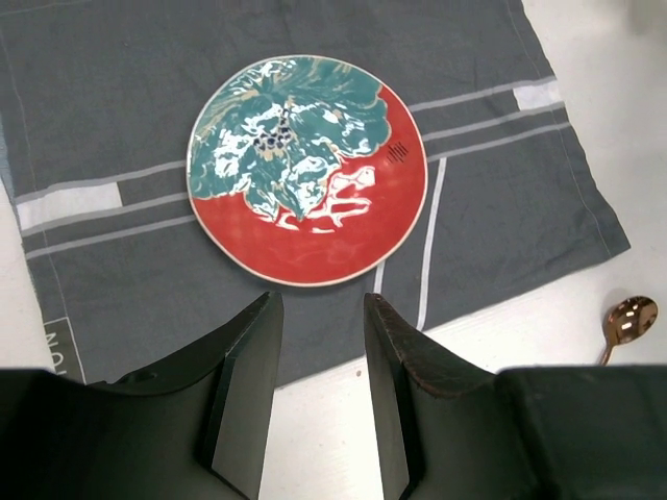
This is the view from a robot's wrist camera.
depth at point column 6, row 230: 35.4 centimeters
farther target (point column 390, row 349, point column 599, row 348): Point column 599, row 348
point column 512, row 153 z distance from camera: 41.1 centimeters
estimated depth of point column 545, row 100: 42.2 centimeters
